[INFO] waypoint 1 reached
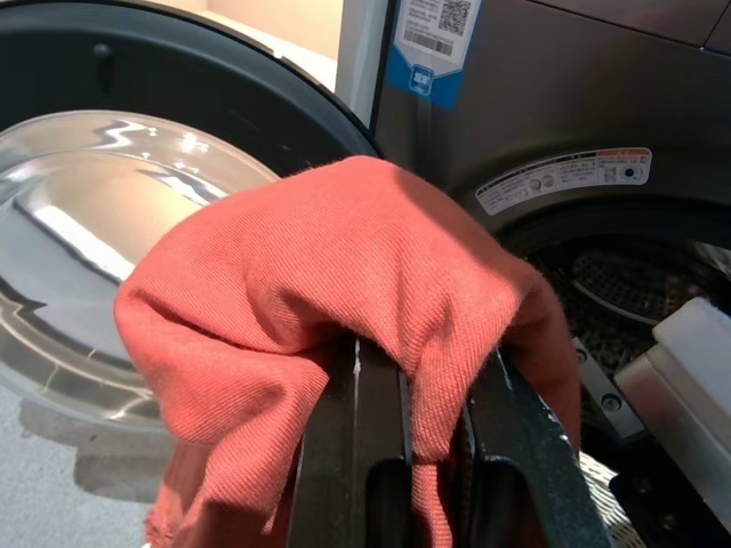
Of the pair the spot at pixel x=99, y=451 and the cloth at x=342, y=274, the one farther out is the spot at pixel x=99, y=451.
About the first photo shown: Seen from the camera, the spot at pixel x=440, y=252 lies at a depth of 9 centimetres.
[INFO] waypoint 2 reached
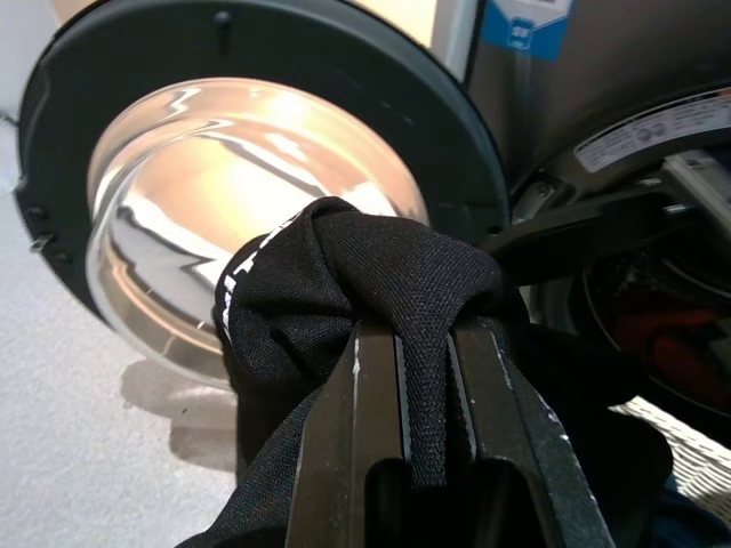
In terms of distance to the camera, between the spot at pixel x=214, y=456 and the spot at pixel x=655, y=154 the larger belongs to the spot at pixel x=214, y=456.
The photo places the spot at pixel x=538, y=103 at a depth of 34 centimetres.
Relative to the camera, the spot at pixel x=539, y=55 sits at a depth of 32 centimetres.
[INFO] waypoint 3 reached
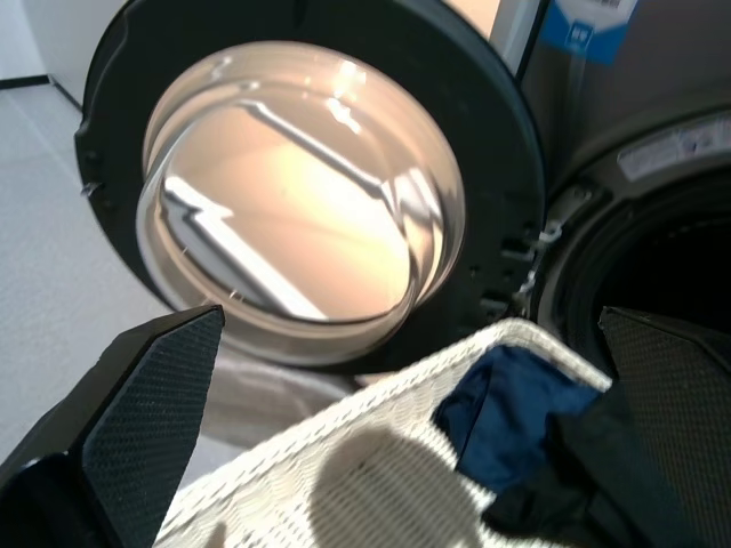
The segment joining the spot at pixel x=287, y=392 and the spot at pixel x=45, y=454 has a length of 74 centimetres.
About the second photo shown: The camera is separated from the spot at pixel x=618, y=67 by 29 centimetres.
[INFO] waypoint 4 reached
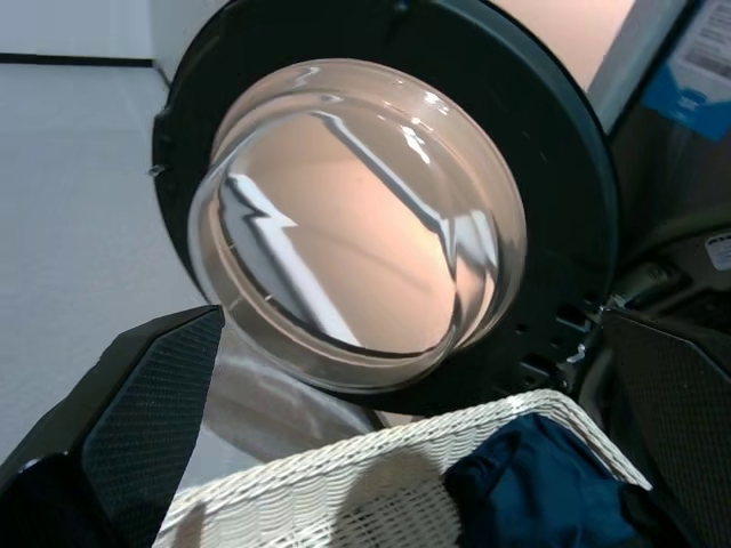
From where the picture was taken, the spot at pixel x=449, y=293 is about 35 centimetres away.
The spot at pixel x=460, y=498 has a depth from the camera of 36 centimetres.
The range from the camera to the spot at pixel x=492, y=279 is 35 centimetres.
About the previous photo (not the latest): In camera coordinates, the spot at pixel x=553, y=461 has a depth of 36 centimetres.
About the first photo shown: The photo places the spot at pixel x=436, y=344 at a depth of 8 centimetres.
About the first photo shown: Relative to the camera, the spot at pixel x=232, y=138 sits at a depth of 29 centimetres.
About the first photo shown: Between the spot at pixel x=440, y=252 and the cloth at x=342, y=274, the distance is 2 centimetres.
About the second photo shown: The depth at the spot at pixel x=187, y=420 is 74 centimetres.
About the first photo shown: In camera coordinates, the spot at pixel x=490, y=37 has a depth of 29 centimetres.
